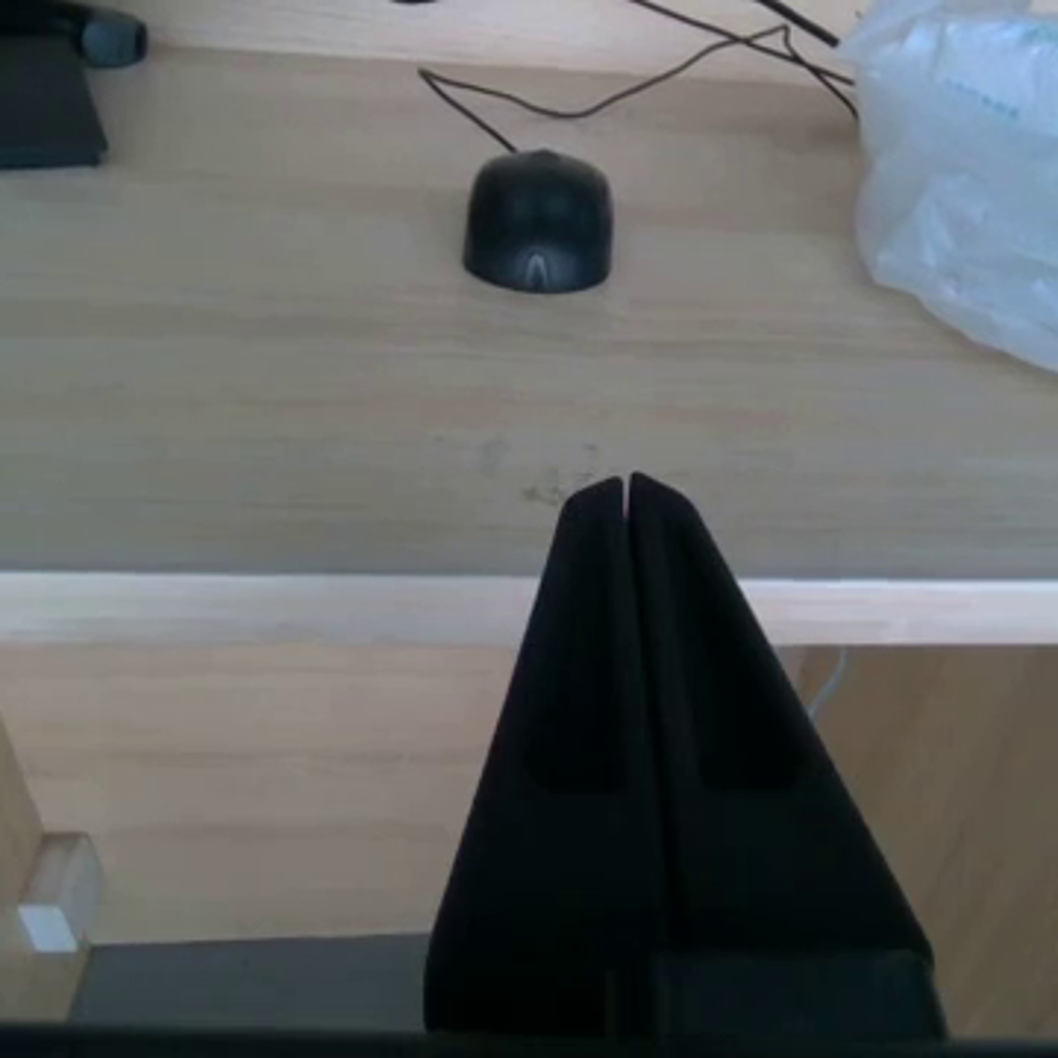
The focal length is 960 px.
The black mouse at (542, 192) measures 5 cm across.
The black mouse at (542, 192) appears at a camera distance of 33 cm.
